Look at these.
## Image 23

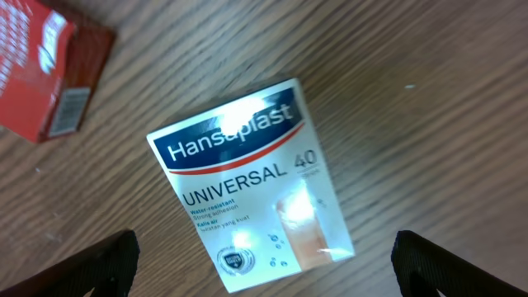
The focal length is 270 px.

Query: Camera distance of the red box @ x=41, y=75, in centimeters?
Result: 13.4
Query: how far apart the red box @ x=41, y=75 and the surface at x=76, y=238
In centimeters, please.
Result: 12.7
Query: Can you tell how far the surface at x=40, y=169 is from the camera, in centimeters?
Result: 18.4
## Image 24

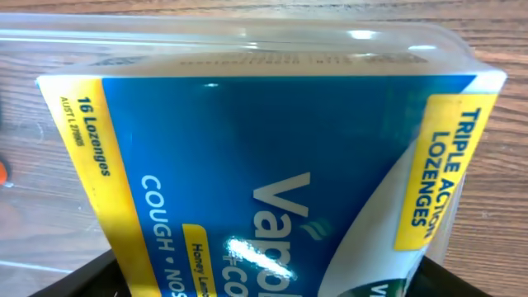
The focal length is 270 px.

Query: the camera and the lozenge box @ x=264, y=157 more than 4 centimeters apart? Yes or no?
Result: yes
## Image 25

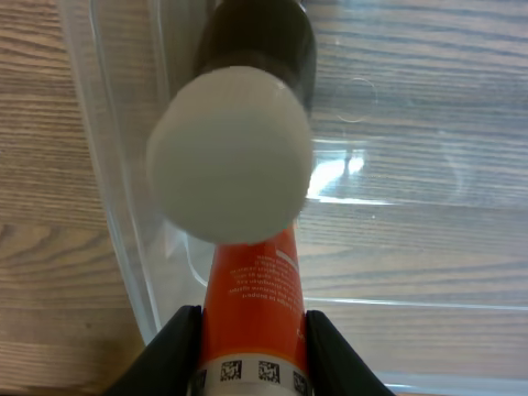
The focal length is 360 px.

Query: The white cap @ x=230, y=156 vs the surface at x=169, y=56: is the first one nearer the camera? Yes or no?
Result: yes
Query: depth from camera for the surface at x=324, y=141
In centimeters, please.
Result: 17.7
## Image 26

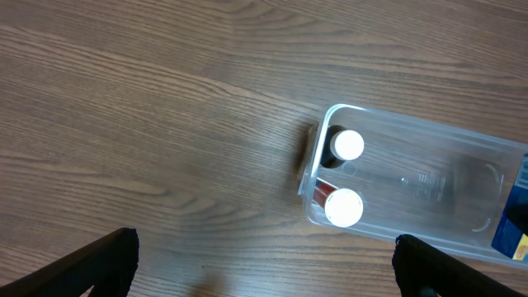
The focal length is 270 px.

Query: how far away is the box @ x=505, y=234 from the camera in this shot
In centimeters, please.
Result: 30.0
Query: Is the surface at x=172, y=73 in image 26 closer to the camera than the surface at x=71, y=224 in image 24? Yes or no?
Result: no
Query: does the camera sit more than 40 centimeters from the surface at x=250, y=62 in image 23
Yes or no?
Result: no
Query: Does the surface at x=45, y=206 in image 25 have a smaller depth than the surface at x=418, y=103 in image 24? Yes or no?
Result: no
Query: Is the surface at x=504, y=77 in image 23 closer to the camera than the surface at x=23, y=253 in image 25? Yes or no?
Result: yes
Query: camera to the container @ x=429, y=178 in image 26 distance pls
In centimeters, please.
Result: 38.6
